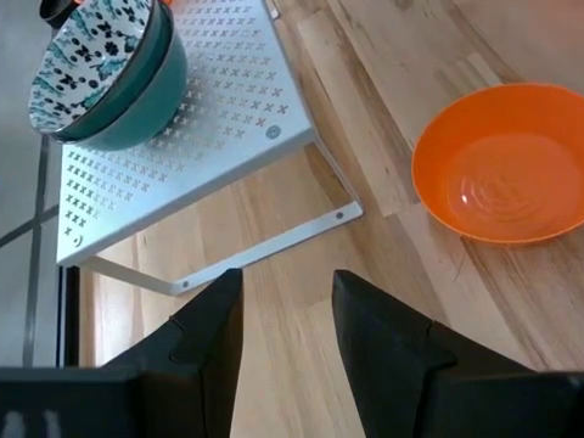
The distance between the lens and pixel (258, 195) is 41.0 centimeters.
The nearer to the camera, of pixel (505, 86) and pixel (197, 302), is pixel (197, 302).
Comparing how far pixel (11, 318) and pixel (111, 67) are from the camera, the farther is pixel (11, 318).
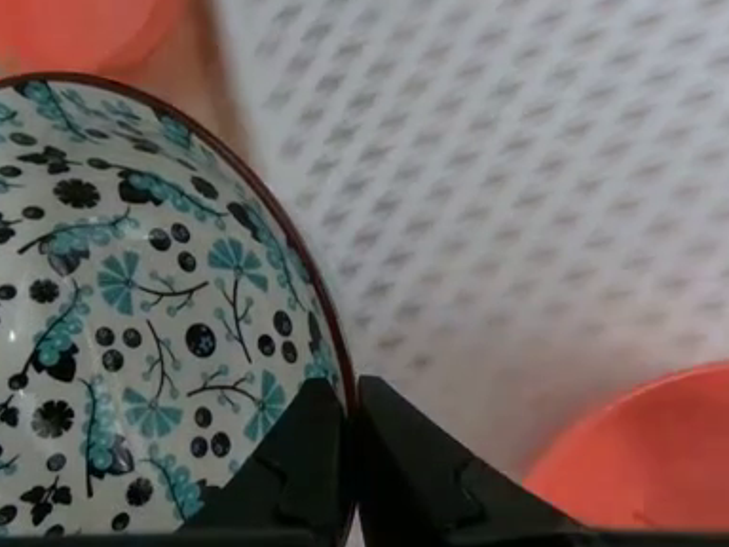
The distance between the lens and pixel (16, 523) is 14.0 centimeters.
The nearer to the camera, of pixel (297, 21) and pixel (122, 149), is pixel (122, 149).
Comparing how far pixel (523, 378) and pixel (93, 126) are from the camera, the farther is pixel (523, 378).
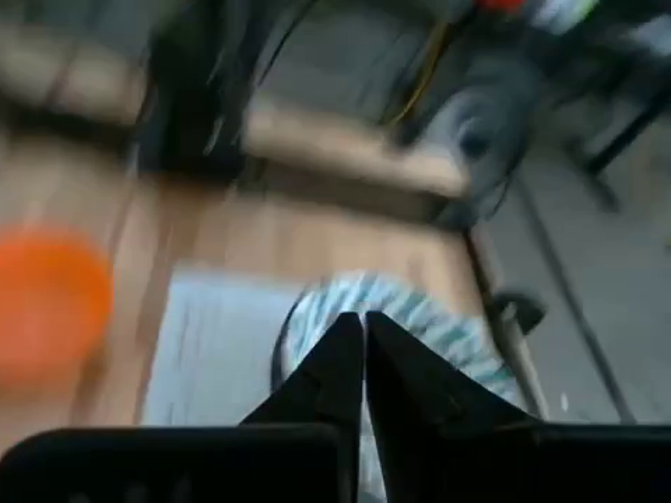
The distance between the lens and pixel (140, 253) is 42.6 centimeters.
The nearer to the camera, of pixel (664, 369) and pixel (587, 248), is pixel (664, 369).
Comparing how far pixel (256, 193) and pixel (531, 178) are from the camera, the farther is pixel (531, 178).
